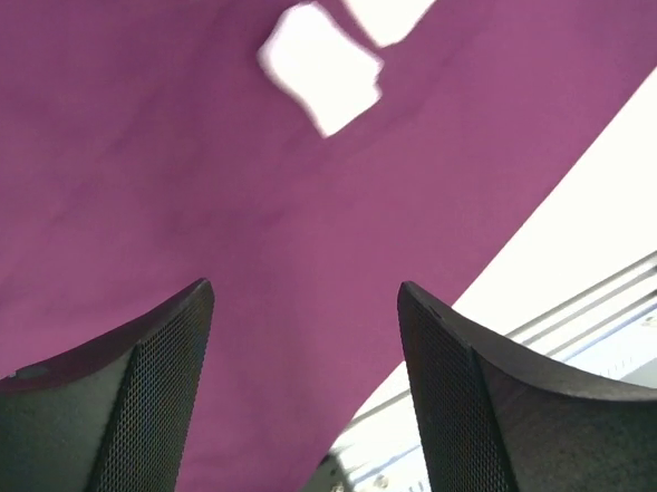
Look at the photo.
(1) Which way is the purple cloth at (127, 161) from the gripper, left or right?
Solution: left
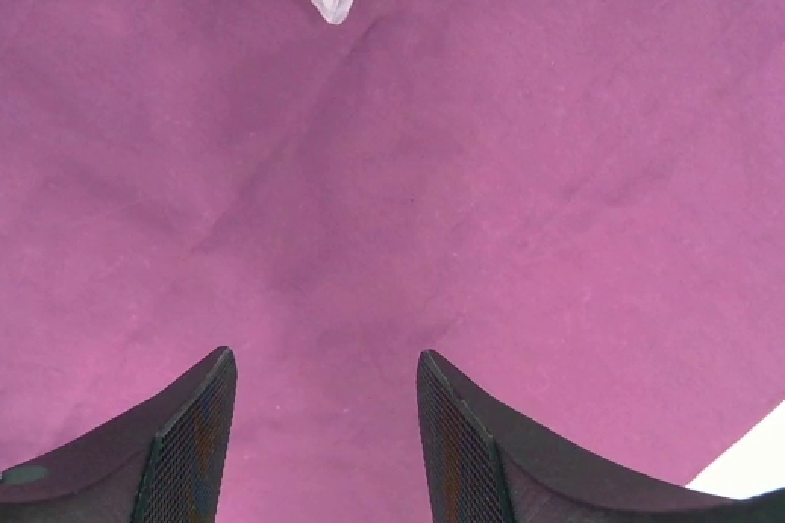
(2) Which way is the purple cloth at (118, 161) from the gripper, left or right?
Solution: left
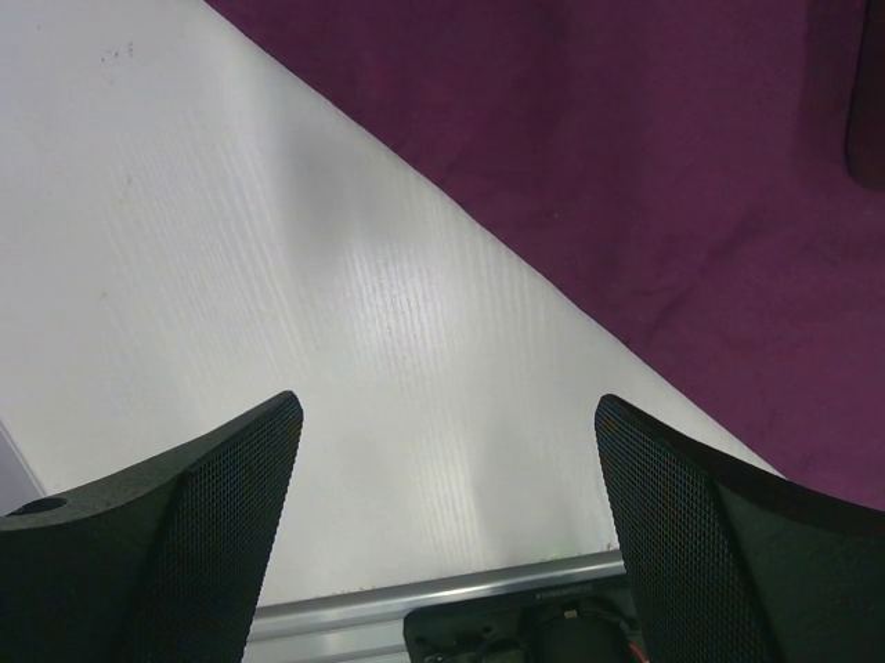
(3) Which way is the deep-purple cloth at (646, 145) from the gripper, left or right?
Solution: right
